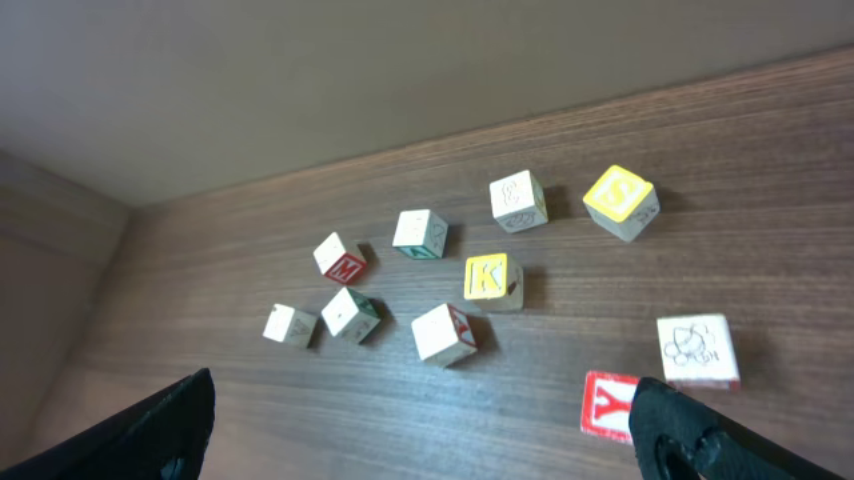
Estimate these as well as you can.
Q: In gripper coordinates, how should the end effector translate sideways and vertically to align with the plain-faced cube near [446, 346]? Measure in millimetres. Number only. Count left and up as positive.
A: [-14, -108]
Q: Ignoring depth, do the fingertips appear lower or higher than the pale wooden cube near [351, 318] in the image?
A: lower
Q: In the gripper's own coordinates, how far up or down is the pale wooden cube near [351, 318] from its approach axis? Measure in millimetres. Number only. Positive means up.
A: -124
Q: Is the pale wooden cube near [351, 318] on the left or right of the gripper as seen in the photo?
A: left
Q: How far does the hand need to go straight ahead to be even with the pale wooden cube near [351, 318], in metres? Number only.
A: 0.208
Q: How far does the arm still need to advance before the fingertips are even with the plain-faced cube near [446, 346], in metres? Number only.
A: 0.154
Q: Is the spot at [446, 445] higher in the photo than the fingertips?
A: no
